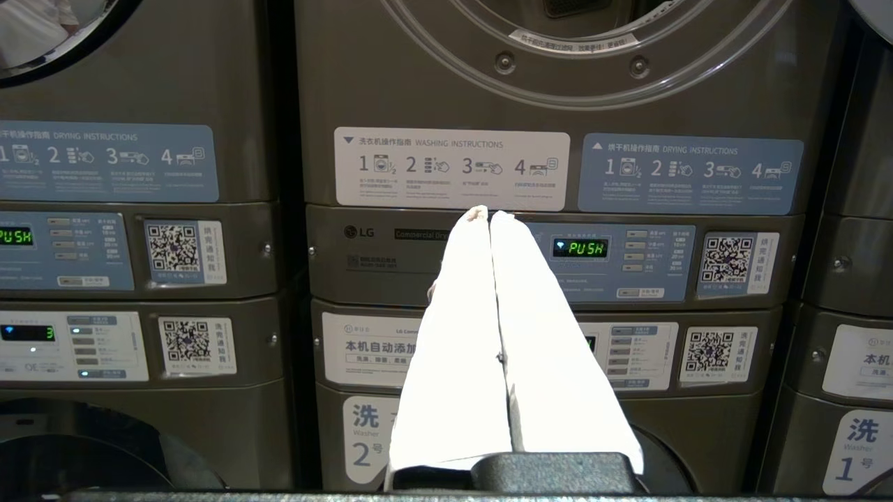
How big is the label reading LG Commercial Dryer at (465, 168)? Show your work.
Physical span ≈ 28.5 cm
Edges: (335, 166), (567, 171)
Span in pixels = sqrt((567 - 335)^2 + (171 - 166)^2) = 232 px
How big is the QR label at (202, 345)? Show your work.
Physical span ≈ 9.7 cm
Edges: (162, 347), (234, 344)
Span in pixels = sqrt((234 - 162)^2 + (347 - 344)^2) = 72 px
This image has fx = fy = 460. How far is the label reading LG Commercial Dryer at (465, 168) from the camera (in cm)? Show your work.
Distance = focal length * physical span / span in pixels = 460 * 28.5 / 232 = 56.5 cm
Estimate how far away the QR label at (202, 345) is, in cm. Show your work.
Distance = focal length * physical span / span in pixels = 460 * 9.7 / 72 = 62.0 cm
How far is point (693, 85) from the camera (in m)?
0.543
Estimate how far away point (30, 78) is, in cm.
53.4
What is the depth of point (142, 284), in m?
0.602
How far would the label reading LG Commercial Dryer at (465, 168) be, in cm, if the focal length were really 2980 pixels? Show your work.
Distance = focal length * physical span / span in pixels = 2980 * 28.5 / 232 = 366.1 cm
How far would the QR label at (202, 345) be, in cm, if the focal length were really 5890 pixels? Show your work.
Distance = focal length * physical span / span in pixels = 5890 * 9.7 / 72 = 793.5 cm
